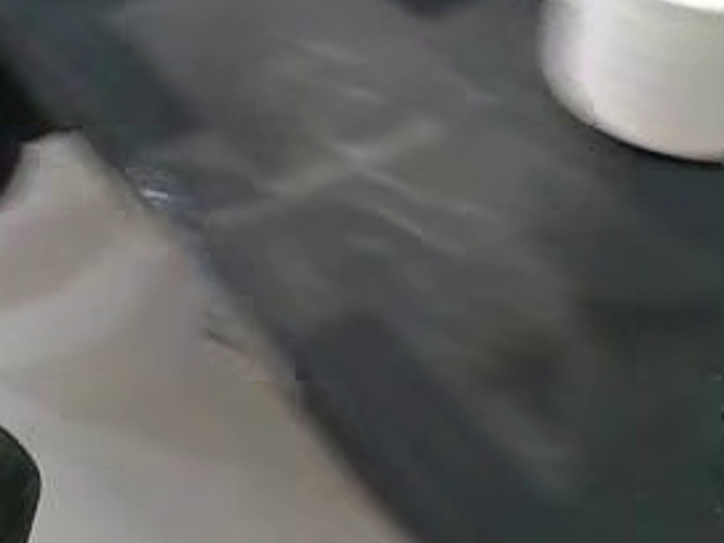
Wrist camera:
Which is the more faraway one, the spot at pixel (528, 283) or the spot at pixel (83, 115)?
The spot at pixel (83, 115).

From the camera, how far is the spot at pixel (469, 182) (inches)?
Approx. 10.9 in.

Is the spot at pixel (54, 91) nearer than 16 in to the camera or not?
Yes.

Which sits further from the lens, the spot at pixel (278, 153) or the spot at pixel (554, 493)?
The spot at pixel (278, 153).

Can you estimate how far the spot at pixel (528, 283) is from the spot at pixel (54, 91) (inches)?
Approx. 6.1 in.

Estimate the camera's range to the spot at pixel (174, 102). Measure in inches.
Approx. 12.2 in.

